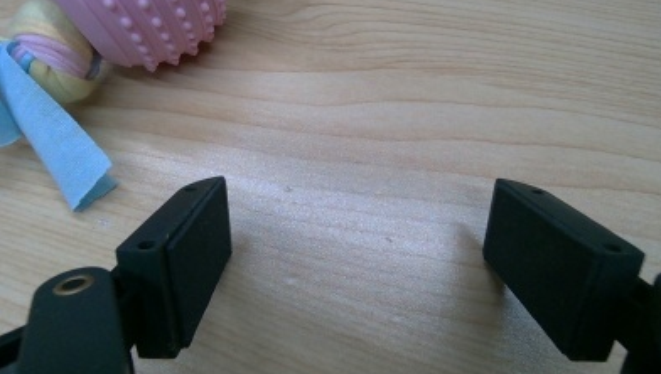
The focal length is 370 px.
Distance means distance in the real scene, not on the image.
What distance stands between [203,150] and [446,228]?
0.260 feet

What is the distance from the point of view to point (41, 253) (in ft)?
0.33

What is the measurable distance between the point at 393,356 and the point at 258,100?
9.2cm

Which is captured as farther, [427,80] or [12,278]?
[427,80]

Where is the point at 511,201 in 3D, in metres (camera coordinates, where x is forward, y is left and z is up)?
(0.081, -0.040, -0.003)

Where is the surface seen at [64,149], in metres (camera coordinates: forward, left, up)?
(0.103, 0.075, 0.011)

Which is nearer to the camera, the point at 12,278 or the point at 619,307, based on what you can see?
the point at 619,307

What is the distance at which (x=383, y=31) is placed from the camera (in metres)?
0.15

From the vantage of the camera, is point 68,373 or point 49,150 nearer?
point 68,373

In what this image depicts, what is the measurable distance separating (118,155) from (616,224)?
15.4cm

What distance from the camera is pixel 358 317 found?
0.308ft

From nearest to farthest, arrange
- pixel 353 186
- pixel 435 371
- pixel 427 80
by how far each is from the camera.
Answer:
pixel 435 371
pixel 353 186
pixel 427 80

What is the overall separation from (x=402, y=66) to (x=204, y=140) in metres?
0.08

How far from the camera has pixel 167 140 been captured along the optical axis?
121 mm

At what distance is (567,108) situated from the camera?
128 mm

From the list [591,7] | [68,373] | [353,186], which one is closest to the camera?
[68,373]

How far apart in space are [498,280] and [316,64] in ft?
0.31

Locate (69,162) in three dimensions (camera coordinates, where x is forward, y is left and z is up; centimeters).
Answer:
(10.3, 7.4, 0.7)

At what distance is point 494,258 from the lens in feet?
0.30

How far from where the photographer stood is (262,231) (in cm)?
10.5

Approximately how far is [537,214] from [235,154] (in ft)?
0.28

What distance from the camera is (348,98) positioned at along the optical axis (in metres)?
0.13

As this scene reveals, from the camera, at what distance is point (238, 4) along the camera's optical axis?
0.15m
